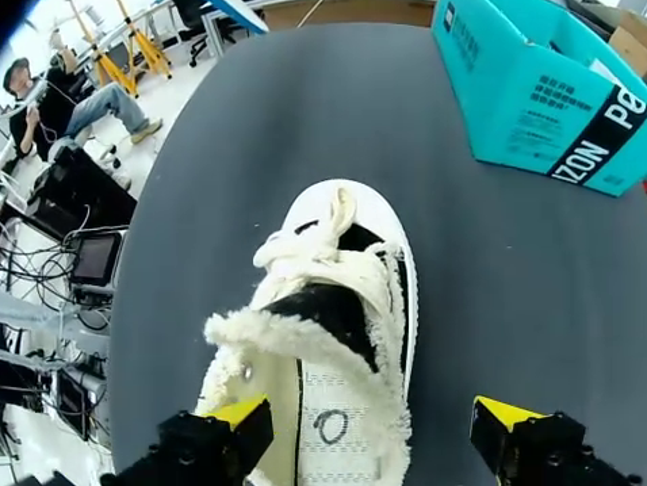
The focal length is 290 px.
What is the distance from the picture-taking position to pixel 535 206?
0.222m

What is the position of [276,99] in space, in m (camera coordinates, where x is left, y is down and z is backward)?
(0.063, -0.180, -0.321)

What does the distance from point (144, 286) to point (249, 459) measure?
0.227 m

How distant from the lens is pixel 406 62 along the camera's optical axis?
1.106ft

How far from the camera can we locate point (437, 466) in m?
0.145

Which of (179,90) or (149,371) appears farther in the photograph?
(179,90)

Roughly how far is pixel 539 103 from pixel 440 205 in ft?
0.428

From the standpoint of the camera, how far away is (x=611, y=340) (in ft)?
0.507

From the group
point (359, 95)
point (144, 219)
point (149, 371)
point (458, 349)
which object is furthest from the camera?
point (359, 95)

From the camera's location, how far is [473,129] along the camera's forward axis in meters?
0.248

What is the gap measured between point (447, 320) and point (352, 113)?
0.235 m

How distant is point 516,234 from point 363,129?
0.182m

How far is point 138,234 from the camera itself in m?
0.266

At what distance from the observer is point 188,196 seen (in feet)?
0.897

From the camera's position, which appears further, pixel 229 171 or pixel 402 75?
pixel 402 75

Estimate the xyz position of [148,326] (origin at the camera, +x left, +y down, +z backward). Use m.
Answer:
(0.167, 0.068, -0.221)

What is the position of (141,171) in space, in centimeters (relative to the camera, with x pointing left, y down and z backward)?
(115.7, -49.7, -150.0)

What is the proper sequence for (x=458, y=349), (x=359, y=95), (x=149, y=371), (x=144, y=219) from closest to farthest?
(x=458, y=349), (x=149, y=371), (x=144, y=219), (x=359, y=95)

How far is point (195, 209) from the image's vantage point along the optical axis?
10.42 inches

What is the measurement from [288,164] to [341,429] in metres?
0.232

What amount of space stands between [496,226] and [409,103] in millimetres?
175

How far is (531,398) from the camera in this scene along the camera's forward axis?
153 millimetres

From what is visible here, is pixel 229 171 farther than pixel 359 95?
No
